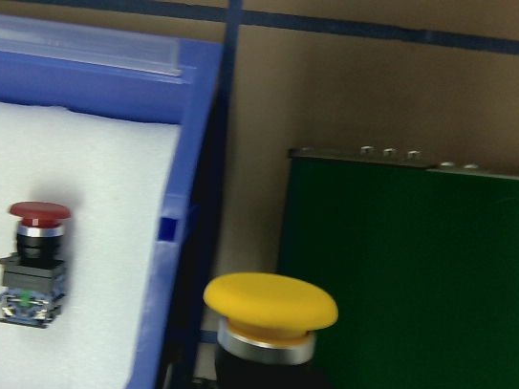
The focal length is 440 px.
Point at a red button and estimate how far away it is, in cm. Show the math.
Pixel: (36, 214)
Edge pixels: (9, 211), (68, 217)
Size in pixels = √((68 - 9)² + (217 - 211)²) = 59 px
Actual size ≈ 3.6 cm
Distance from the camera = focal length · actual size / size in pixels = 440 · 3.6 / 59 = 26.8 cm
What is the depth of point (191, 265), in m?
0.34
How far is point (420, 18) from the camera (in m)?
0.32
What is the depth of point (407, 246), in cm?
27.1
